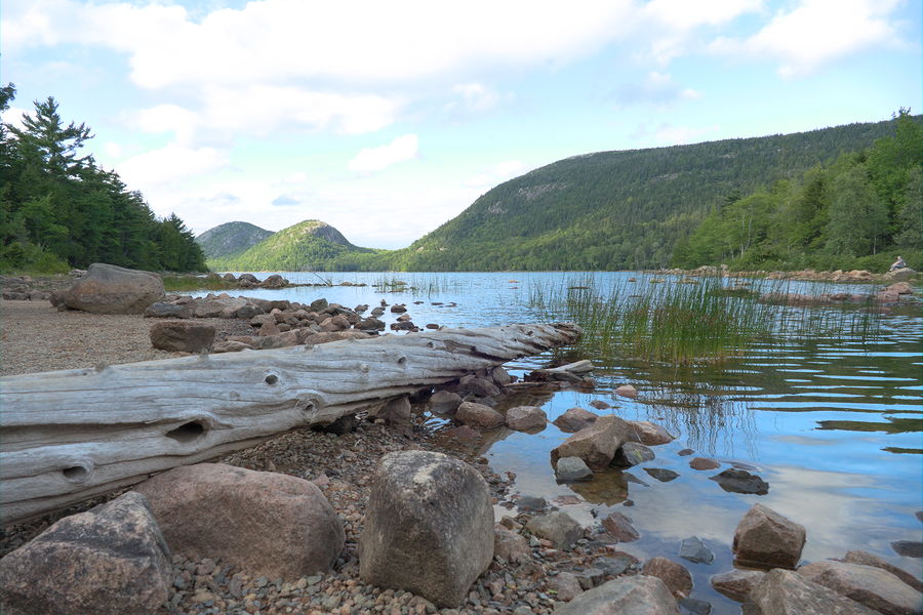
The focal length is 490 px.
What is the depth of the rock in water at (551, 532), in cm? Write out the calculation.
Edge pixels: (531, 517), (578, 541)
Real size ≈ 33.1 cm
Apparent size = √((578 − 531)² + (541 − 517)²) = 53 px
Distance from the camera = focal length × real size / apparent size = 490 × 33.1 / 53 = 306.0 cm
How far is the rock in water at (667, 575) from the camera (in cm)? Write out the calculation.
Edge pixels: (645, 562), (690, 592)
Real size ≈ 29.5 cm
Apparent size = √((690 − 645)² + (592 − 562)²) = 54 px
Distance from the camera = focal length × real size / apparent size = 490 × 29.5 / 54 = 267.7 cm
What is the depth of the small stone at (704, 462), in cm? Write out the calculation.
Edge pixels: (689, 463), (720, 463)
Real size ≈ 26.5 cm
Apparent size = 720 − 689 = 31 px
Distance from the camera = focal length × real size / apparent size = 490 × 26.5 / 31 = 418.9 cm
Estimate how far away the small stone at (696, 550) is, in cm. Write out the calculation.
Edge pixels: (678, 554), (713, 554)
Real size ≈ 21.0 cm
Apparent size = 713 − 678 = 35 px
Distance from the camera = focal length × real size / apparent size = 490 × 21.0 / 35 = 294.0 cm
